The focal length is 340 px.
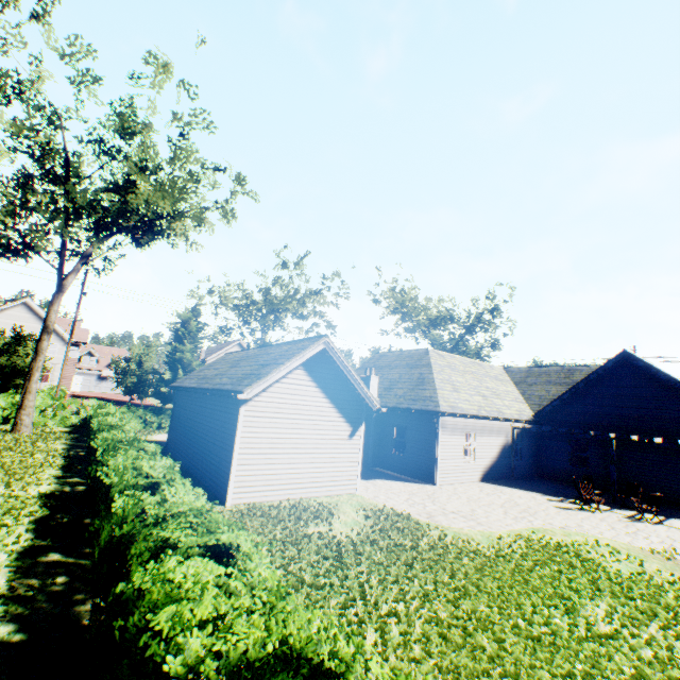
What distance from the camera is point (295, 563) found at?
7.09 meters

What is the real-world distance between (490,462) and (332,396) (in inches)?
450

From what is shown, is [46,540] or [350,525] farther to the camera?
[350,525]

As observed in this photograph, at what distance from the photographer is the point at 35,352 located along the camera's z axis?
65.3 feet

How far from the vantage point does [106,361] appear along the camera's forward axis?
2254 inches

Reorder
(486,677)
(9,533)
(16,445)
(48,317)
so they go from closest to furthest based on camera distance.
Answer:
(486,677), (9,533), (16,445), (48,317)

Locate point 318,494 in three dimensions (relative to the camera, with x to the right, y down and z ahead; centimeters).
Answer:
(-79, 557, 1226)

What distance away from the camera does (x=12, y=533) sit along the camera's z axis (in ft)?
22.0

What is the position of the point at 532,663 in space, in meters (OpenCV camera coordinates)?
(2.71, 4.54, 4.77)

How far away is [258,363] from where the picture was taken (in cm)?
1325

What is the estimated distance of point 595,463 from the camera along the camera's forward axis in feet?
63.8

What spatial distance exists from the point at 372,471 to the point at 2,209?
23.1 m

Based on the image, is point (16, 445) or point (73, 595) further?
point (16, 445)

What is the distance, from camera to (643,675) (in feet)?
15.6

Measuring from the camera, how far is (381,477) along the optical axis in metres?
16.7

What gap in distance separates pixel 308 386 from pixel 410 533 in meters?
5.68

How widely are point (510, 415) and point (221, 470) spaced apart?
16862 millimetres

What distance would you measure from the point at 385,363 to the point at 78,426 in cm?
2246

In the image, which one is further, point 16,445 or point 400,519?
point 16,445

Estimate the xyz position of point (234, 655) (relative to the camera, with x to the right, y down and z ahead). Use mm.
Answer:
(-663, 1976, 2133)

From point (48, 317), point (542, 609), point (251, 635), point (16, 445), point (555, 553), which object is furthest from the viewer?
point (48, 317)

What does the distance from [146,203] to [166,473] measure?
23578mm

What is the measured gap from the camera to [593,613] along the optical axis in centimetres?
632
